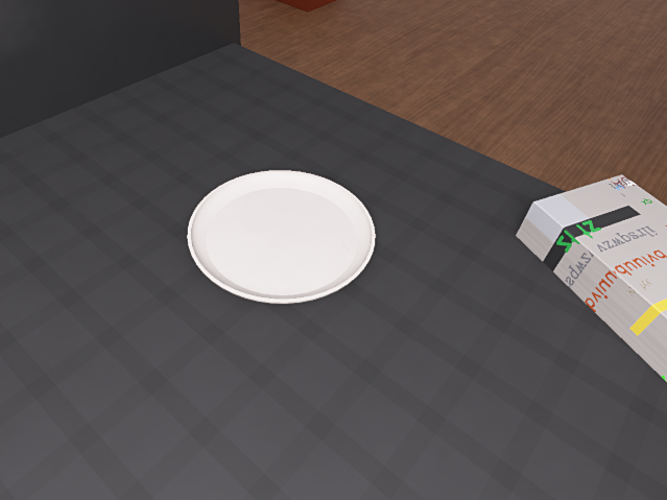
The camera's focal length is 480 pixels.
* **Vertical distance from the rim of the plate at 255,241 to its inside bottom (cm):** 0.9
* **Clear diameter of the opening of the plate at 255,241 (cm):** 13.9
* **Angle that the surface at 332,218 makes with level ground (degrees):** 0
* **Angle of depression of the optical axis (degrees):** 46
